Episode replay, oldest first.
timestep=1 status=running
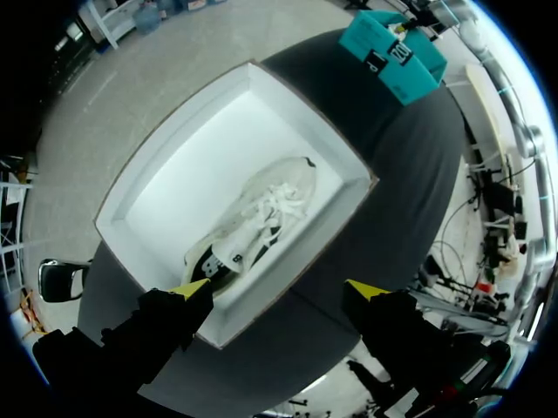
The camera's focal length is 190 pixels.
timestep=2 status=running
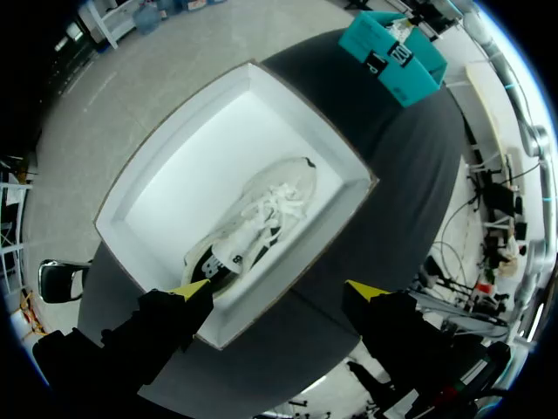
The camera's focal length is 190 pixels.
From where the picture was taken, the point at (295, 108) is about 0.271 metres away.
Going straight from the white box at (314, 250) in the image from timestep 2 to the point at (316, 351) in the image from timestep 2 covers 0.322 metres.
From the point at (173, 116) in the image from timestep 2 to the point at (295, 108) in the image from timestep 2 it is 0.194 metres.
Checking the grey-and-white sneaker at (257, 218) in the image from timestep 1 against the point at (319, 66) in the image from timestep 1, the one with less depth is the grey-and-white sneaker at (257, 218) in the image from timestep 1.
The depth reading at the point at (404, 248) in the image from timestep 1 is 0.405 metres.
